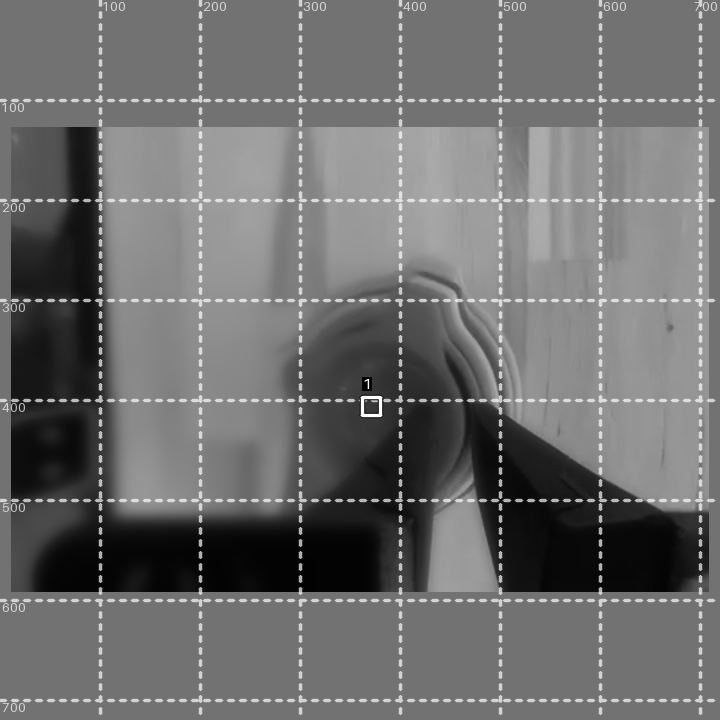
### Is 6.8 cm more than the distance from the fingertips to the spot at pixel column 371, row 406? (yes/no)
Yes.

